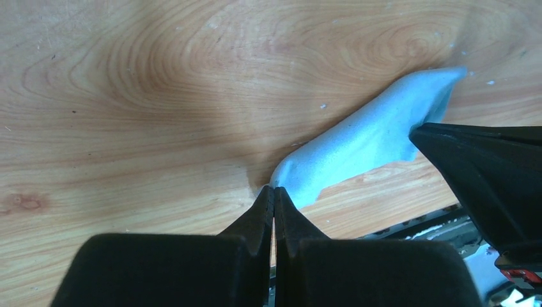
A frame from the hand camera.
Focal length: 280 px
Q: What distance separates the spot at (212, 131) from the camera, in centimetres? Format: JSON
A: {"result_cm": 13.1}
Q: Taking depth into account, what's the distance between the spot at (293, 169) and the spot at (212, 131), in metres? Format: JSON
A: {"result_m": 0.050}
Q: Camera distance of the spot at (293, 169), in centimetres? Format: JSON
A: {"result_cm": 15.5}
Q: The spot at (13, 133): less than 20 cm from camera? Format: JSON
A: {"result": true}
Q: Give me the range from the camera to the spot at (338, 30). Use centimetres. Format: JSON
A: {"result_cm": 12.5}
